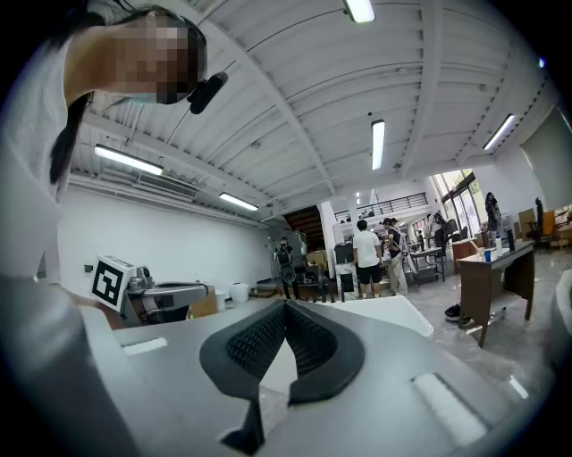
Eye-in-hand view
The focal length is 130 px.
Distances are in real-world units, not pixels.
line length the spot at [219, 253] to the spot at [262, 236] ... 6.8 feet.
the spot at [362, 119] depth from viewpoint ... 4.9 feet.
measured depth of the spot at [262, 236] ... 18.0 feet.
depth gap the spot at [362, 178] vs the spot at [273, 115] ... 5.5 feet.
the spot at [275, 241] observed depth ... 18.4 feet.
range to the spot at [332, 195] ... 11.6 feet.
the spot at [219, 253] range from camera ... 12.2 feet.
